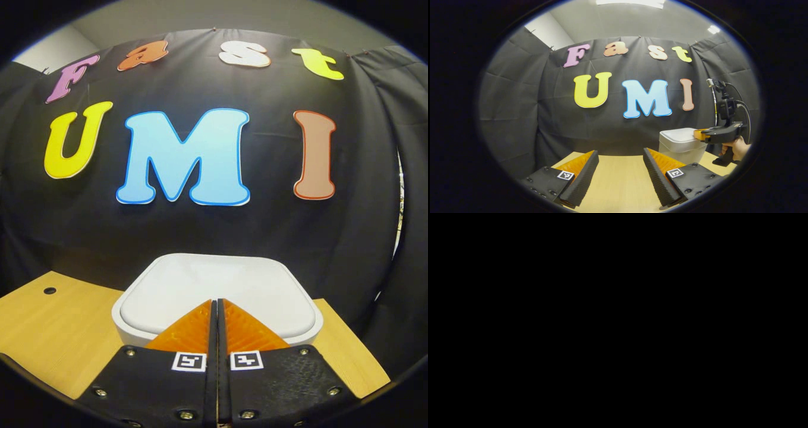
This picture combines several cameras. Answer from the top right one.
how far the point at (553, 102) from the point at (698, 116)
a) 609 mm b) 978 mm c) 379 mm d) 1572 mm
d
Which is closer to where the photo was taken from, the point at (553, 102) or the point at (575, 163)?
a) the point at (575, 163) b) the point at (553, 102)
a
Now find how far the point at (678, 103) is from the point at (618, 109).
a) 575 mm b) 1481 mm c) 923 mm d) 2378 mm
a
Distance between the point at (684, 109) and the point at (575, 163) please
a) 2014 mm b) 8712 mm c) 968 mm d) 4188 mm
c
Please tell me the depth of the point at (618, 109) as seen from the camera.
a) 791 mm b) 1378 mm
a
Range to the point at (684, 109)?
a) 760 mm b) 1197 mm c) 1883 mm d) 2964 mm
a
what depth is the point at (678, 103) at
a) 224 mm b) 763 mm c) 414 mm
b
Checking: how far is the point at (698, 116) from my camera right now?
a) 3179 mm b) 738 mm c) 1201 mm d) 1954 mm
b
